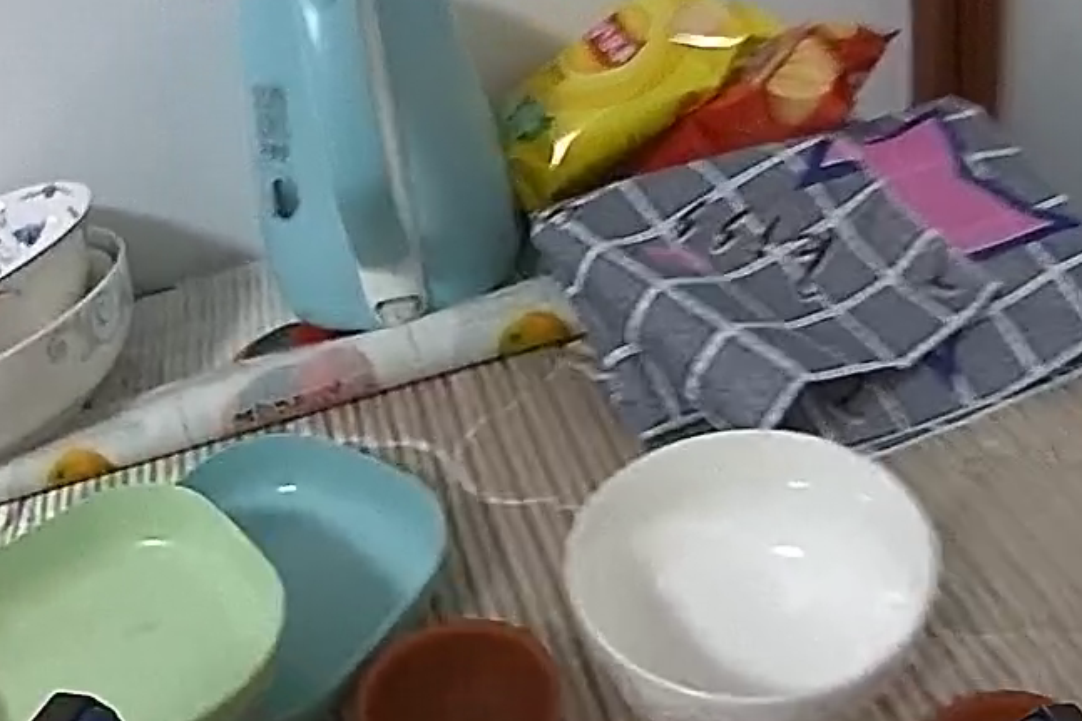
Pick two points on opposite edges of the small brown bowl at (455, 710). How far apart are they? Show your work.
Actual size: about 7.1 cm
Edges: (352, 712), (559, 712)
Apparent size = 559 - 352 = 207 px
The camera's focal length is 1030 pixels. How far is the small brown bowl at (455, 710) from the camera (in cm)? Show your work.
Distance from the camera = focal length * actual size / apparent size = 1030 * 7.1 / 207 = 35.3 cm
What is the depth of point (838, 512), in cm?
36.4
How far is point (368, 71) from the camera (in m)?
0.43
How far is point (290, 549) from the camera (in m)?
0.43
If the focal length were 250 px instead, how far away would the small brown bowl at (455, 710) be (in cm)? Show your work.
Distance from the camera = focal length * actual size / apparent size = 250 * 7.1 / 207 = 8.6 cm
